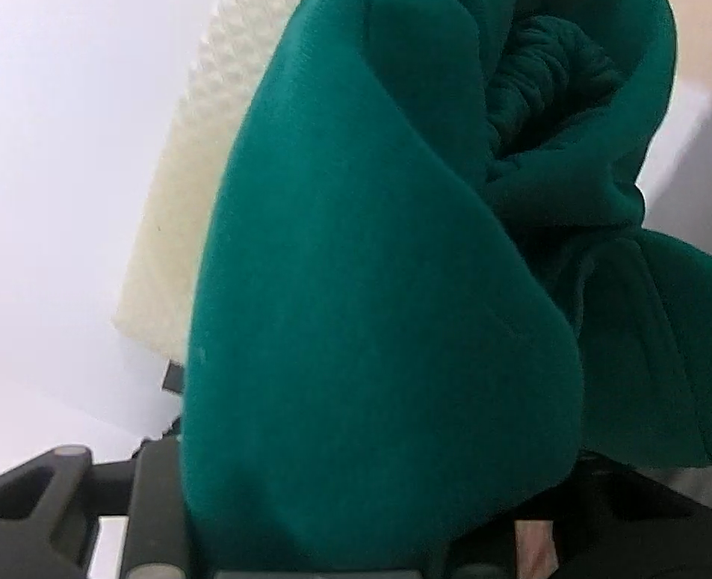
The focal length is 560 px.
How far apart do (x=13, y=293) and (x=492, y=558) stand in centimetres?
184.4

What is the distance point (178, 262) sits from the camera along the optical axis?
1.42m

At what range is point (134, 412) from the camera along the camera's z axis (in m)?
1.81

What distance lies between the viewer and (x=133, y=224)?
4.720 ft

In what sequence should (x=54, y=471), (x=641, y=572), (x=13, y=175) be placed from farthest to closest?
(x=13, y=175) → (x=54, y=471) → (x=641, y=572)

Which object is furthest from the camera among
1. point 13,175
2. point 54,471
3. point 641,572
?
point 13,175

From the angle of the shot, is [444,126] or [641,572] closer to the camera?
[641,572]

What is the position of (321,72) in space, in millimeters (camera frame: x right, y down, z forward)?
(-5, -31, 75)

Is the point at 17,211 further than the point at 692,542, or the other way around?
the point at 17,211

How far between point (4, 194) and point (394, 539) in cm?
168.2

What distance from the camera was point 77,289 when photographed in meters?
1.55

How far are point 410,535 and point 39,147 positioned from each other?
1.57 m

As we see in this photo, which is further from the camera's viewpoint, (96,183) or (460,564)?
(96,183)

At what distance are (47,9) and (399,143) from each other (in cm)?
147.9

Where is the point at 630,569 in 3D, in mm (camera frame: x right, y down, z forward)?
(34, 34, 55)

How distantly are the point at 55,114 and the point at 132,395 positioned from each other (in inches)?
38.67

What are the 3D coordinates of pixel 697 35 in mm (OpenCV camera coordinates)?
(297, -215, 371)

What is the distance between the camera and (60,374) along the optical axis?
1.71 meters

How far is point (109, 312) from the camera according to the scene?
1591 millimetres

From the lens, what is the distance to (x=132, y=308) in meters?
1.50

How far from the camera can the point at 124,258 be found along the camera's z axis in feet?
4.90

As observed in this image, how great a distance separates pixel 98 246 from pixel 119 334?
315mm

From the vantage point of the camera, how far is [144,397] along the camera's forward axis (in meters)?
1.78
